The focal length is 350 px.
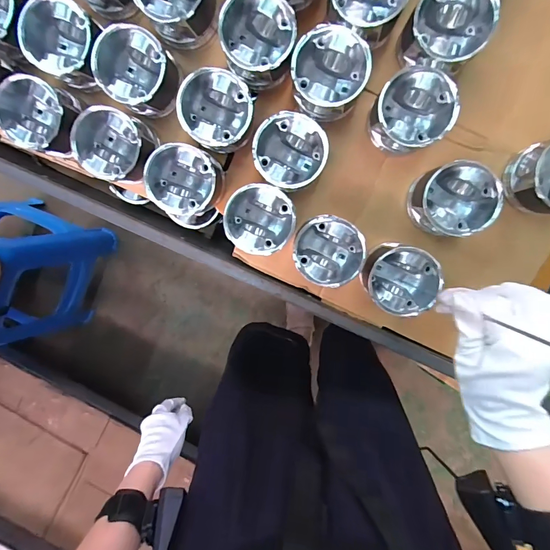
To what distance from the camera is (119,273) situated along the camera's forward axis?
1.227 m

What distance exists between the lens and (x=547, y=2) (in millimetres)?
466

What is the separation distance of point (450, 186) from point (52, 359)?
4.004ft

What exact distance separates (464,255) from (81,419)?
1110 mm

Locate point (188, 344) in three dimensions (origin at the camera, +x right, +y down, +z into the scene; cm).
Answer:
(-32.1, 25.8, 131.9)

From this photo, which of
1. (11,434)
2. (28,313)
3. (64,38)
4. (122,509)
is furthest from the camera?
(28,313)

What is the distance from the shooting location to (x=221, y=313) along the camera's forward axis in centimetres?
127.6

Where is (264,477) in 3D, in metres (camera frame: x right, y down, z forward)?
(-0.012, 0.241, 0.426)

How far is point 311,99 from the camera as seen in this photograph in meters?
0.436

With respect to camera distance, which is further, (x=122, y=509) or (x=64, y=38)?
(x=64, y=38)

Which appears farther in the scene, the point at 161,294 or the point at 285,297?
the point at 161,294

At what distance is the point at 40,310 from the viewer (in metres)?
1.261

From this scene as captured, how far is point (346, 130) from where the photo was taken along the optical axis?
510 millimetres

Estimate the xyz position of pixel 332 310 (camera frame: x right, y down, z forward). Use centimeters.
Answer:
(9.1, 5.7, 56.6)

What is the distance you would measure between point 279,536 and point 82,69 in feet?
1.867

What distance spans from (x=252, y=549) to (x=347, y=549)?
0.291 feet

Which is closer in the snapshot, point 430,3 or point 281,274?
point 430,3

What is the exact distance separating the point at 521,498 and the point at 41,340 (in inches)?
48.62

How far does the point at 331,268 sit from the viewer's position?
19.46 inches

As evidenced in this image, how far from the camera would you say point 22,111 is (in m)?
0.485

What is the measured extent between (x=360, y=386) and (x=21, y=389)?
100.7 centimetres

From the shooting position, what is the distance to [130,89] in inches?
17.63

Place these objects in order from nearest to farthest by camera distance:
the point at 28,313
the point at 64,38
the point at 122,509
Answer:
the point at 122,509 → the point at 64,38 → the point at 28,313
